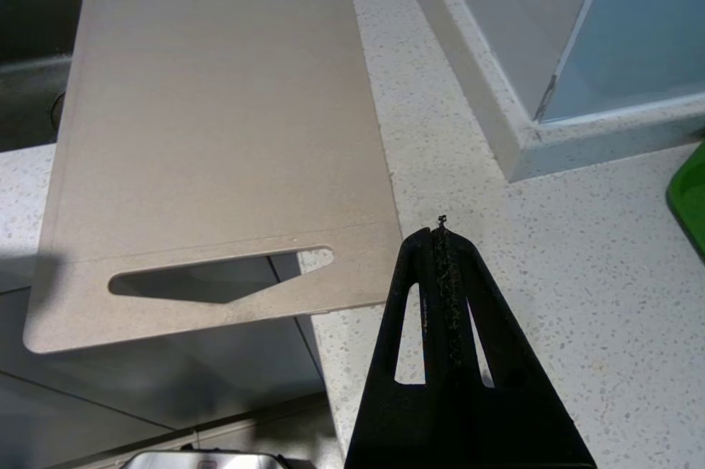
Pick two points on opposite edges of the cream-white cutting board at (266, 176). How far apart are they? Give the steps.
Real span ≈ 24.5 cm
Opposite edges: (52, 176), (389, 176)
Apparent span = 389 - 52 = 337 px
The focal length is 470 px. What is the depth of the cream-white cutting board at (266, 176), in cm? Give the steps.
Depth = focal length · real span / apparent span = 470 · 24.5 / 337 = 34.2 cm
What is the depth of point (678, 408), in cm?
28.7
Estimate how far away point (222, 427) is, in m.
1.050
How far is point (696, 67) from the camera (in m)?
0.324
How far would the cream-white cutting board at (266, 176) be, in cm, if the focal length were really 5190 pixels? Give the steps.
Depth = focal length · real span / apparent span = 5190 · 24.5 / 337 = 377.3 cm
